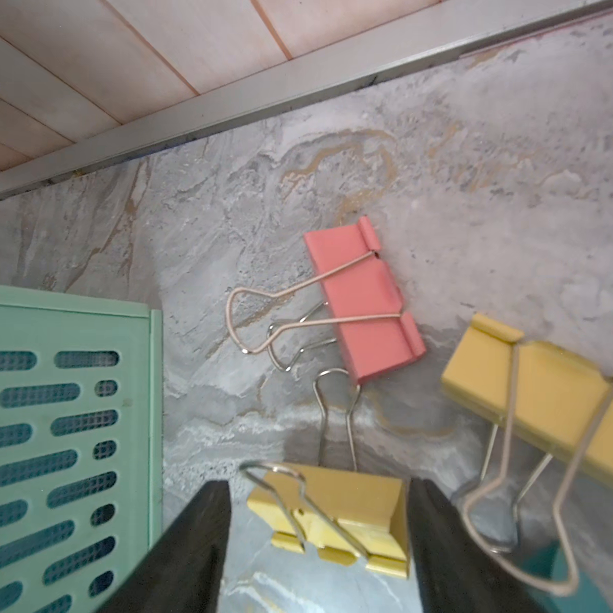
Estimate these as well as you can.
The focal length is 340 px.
1. To shift a zoomed-in viewing window from the pink clip at (x=363, y=302) over to the teal clip at (x=557, y=572), would the window move right or left?
(A) right (B) left
(A)
2. Using top-left origin pixel coordinates, which of the yellow clip at (x=344, y=509) or the pink clip at (x=363, y=302) has the maximum vertical coordinate?
(A) the pink clip (B) the yellow clip
(B)
3. Would the left-right distance between the teal clip at (x=557, y=572) and the yellow clip at (x=344, y=509) start shrinking if the teal clip at (x=557, y=572) rolled toward the right of the picture?
(A) yes (B) no
(B)
